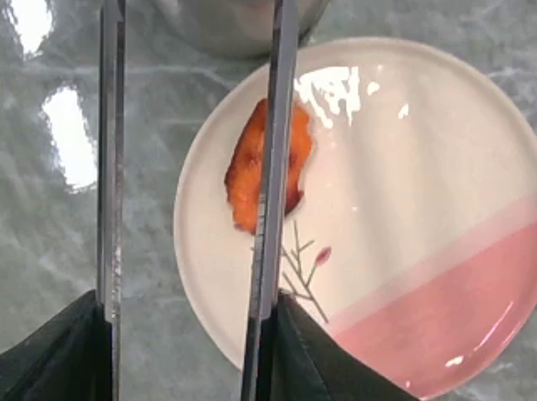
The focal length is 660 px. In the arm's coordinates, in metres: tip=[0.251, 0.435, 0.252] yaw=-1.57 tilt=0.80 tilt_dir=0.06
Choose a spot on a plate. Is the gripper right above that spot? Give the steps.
Plate: at (422, 231)
Spot straight below the gripper: (230, 227)
Offset right in the picture ≈ 0.108 m
Offset up in the picture ≈ -0.002 m
Picture right, in the arm's axes = (cos(yaw), sin(yaw)) = (cos(-1.57), sin(-1.57)) = (0.001, -1.000)
Picture up, in the arm's axes = (-sin(yaw), cos(yaw)) = (1.000, 0.001)
Move = offset right * picture right + offset up * picture up = 0.108 * (0.001, -1.000) + (-0.002) * (1.000, 0.001) = (-0.002, -0.108) m
Goal = tip + move = (0.251, 0.435) + (-0.002, -0.108) = (0.249, 0.327) m
Length of the move = sqrt((-0.002)^2 + (-0.108)^2) = 0.108 m
Lined up (within 0.02 m)? 0.108 >= 0.02, so no
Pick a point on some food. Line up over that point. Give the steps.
Food: at (243, 172)
Spot straight below the gripper: (230, 227)
Offset right in the picture ≈ 0.008 m
Offset up in the picture ≈ 0.031 m
Picture right, in the arm's axes = (cos(yaw), sin(yaw)) = (cos(-1.57), sin(-1.57)) = (0.001, -1.000)
Picture up, in the arm's axes = (-sin(yaw), cos(yaw)) = (1.000, 0.001)
Move = offset right * picture right + offset up * picture up = 0.008 * (0.001, -1.000) + 0.031 * (1.000, 0.001) = (0.031, -0.008) m
Goal = tip + move = (0.251, 0.435) + (0.031, -0.008) = (0.282, 0.427) m
Length of the move = sqrt(0.031^2 + (-0.008)^2) = 0.032 m
Lined up to begin with (within 0.02 m)? 0.032 >= 0.02, so no
